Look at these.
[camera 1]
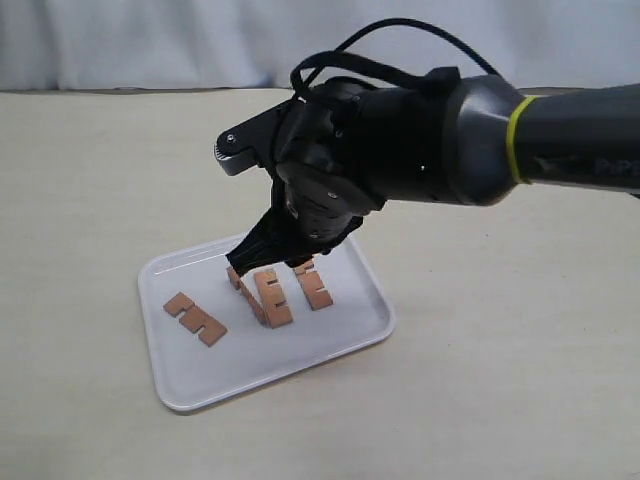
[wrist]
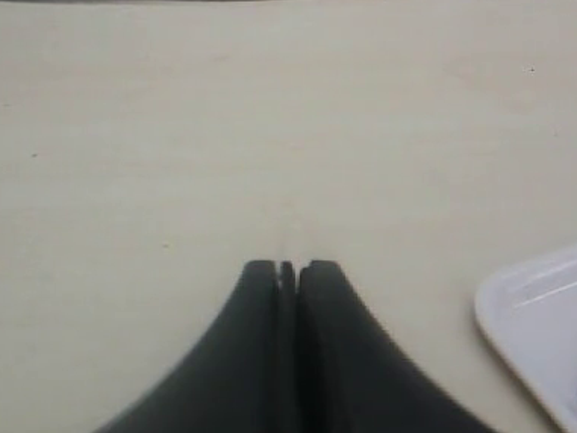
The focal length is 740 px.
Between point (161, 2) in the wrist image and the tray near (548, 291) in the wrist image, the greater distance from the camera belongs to point (161, 2) in the wrist image.
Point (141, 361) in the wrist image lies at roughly 34cm from the camera.
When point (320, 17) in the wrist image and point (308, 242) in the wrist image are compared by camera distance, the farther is point (320, 17) in the wrist image.
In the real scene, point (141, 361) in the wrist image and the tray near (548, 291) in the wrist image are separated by 20cm, point to point.
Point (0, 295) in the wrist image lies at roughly 38cm from the camera.
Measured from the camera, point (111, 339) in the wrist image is 35cm away.
